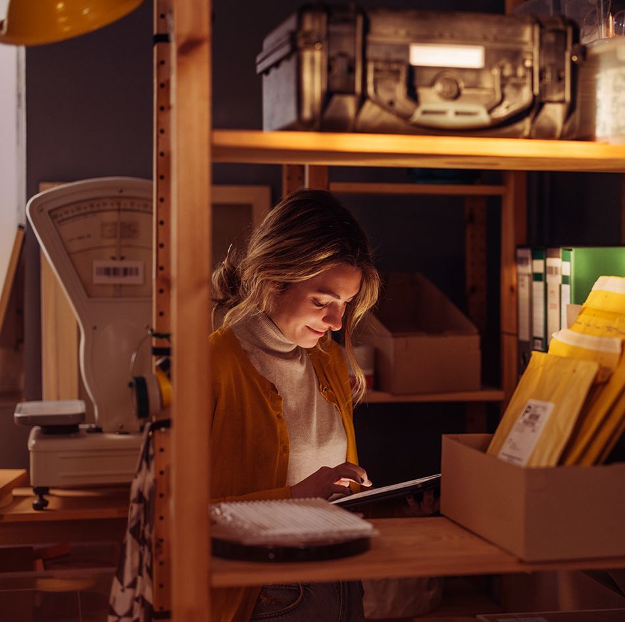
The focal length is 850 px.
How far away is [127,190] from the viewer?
2318 millimetres

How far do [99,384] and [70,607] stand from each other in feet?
1.84

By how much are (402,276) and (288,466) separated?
1.52 meters

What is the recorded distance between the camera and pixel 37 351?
9.55 feet

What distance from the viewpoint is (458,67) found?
106 cm

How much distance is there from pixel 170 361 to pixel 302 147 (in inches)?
14.0

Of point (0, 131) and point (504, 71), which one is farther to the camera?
point (0, 131)

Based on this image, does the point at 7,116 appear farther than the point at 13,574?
Yes

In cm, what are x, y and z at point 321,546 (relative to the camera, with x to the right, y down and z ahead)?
(1, 29, 104)

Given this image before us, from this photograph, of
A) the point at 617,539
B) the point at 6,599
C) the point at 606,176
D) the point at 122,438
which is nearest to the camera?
the point at 617,539

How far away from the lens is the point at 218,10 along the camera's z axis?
9.91 ft

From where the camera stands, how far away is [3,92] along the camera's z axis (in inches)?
117

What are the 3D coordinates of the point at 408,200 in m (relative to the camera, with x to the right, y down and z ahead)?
(0.36, -0.42, 3.19)

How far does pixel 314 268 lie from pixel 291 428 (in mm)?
317

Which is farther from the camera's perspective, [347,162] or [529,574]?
[529,574]

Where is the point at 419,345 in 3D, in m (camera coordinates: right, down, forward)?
(0.33, 0.11, 2.64)

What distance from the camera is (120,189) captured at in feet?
7.61

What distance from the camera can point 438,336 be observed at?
8.74 feet

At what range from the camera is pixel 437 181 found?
2746mm

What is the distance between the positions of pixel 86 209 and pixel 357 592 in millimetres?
1269

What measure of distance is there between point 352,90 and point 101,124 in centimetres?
211

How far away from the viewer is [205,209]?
3.24 feet

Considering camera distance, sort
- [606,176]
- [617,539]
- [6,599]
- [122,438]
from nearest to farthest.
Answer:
[617,539], [6,599], [122,438], [606,176]
